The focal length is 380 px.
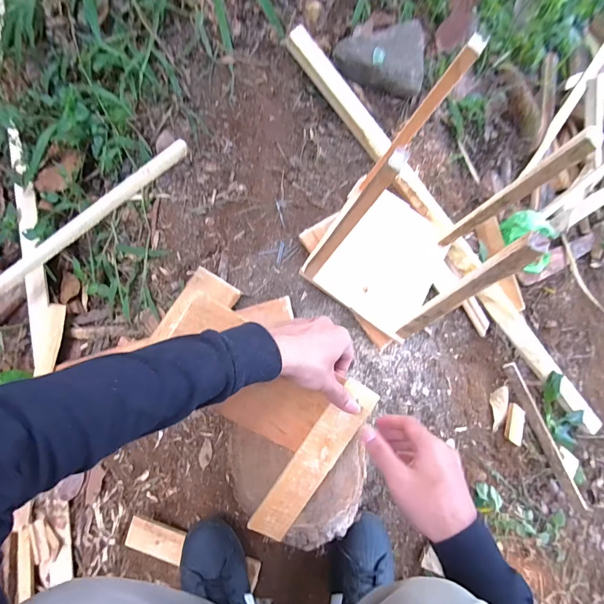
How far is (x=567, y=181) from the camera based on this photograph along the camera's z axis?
41.21 inches

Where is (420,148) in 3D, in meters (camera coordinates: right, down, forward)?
(0.240, -0.311, 0.789)

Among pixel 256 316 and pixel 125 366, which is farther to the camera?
pixel 256 316

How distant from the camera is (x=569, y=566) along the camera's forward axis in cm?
75.2

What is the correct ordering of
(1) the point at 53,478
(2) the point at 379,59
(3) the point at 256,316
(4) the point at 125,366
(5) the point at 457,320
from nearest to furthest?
(1) the point at 53,478
(4) the point at 125,366
(3) the point at 256,316
(2) the point at 379,59
(5) the point at 457,320

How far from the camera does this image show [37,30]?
2.330ft

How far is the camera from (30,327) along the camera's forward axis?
2.602ft

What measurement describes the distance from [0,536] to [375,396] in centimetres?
35.4

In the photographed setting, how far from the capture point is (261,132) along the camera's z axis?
2.381 feet

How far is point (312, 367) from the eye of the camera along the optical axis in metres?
0.36

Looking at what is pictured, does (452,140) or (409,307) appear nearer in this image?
(409,307)

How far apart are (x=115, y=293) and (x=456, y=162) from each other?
782 millimetres

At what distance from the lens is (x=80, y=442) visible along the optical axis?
9.12 inches

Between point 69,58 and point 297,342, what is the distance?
0.76 metres

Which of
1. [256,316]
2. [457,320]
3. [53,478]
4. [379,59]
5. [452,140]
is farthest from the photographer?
[452,140]

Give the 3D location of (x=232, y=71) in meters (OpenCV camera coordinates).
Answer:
(-0.129, -0.427, 0.718)

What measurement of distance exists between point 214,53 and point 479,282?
2.079ft

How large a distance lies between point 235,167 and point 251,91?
0.14m

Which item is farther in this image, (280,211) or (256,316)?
(280,211)

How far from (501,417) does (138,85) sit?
3.050 ft

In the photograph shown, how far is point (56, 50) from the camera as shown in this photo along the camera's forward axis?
28.60 inches

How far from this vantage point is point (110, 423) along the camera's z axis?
0.796ft

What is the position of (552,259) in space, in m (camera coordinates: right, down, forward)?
(0.607, -0.102, 0.943)
